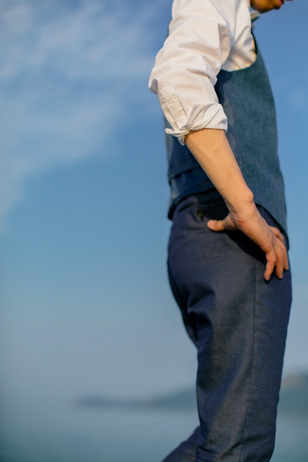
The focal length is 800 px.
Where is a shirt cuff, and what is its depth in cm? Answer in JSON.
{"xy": [198, 120], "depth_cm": 168.2}
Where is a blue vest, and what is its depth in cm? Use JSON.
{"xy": [242, 140], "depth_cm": 184.3}
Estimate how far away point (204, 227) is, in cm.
184.3
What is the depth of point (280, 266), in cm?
178.9
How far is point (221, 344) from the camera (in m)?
1.728
